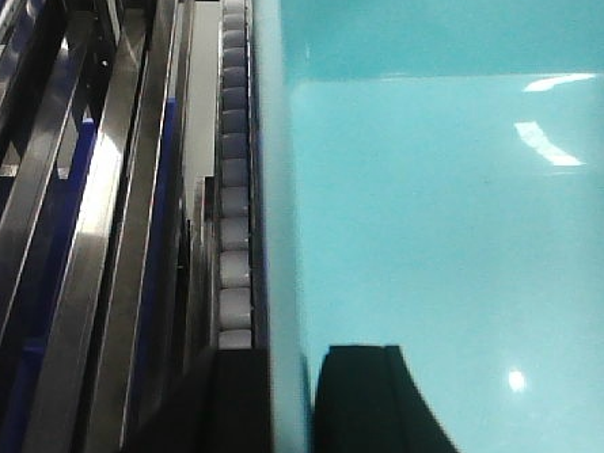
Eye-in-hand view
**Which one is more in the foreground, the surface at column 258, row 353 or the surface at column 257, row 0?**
The surface at column 258, row 353.

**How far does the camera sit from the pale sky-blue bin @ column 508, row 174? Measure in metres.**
0.212 metres.

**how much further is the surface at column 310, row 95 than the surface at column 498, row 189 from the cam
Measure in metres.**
0.034 metres.

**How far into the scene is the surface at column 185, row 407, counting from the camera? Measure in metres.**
0.090 metres.

